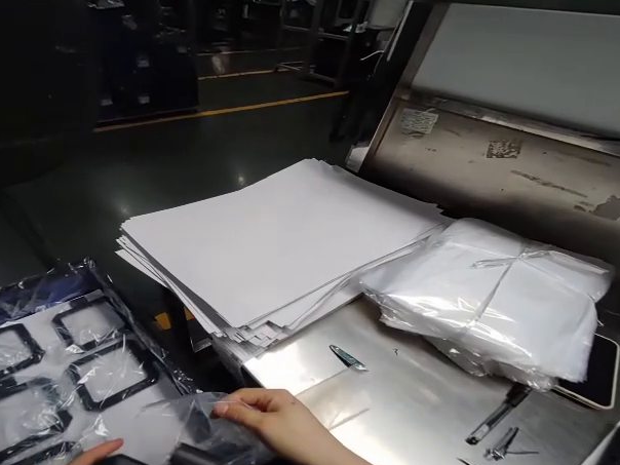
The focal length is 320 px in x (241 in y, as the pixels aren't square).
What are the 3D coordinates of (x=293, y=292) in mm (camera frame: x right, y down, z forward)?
(-24, 112, 446)

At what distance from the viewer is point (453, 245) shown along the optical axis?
56.0 centimetres

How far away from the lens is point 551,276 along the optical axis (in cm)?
51.6

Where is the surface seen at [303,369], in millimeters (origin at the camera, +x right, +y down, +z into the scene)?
(-6, 228, 386)

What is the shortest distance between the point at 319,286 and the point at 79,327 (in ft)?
1.75

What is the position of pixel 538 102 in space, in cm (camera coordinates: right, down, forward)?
(30.6, -23.1, 58.5)

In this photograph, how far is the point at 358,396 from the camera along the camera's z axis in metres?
0.37

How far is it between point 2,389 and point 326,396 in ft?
1.96

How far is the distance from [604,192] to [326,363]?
20.39 inches

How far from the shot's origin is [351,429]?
0.34 metres

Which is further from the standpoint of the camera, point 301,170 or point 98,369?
point 301,170

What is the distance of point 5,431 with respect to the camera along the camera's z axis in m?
0.39

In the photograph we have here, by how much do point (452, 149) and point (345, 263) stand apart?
0.35 metres

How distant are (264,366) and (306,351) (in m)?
0.07

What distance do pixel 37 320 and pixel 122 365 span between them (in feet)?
0.83

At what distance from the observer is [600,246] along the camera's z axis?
63.4 centimetres

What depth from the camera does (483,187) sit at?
68.1 centimetres

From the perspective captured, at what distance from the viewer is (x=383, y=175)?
81.3 cm

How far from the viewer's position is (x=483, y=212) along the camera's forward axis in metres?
0.70
